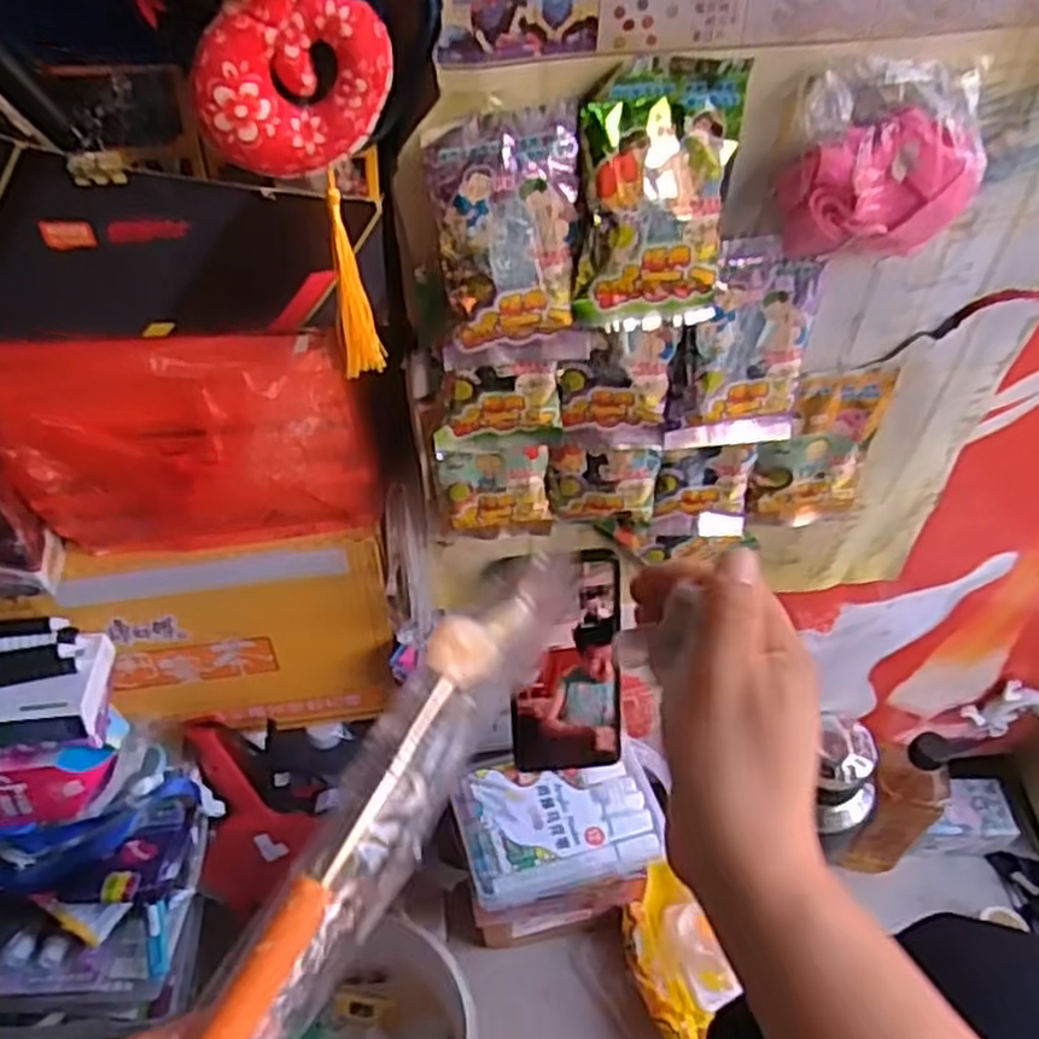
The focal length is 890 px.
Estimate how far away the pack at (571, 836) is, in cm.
62.5
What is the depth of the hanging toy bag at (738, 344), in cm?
45.3
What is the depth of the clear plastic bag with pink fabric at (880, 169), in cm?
37.6
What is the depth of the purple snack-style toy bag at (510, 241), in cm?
40.1
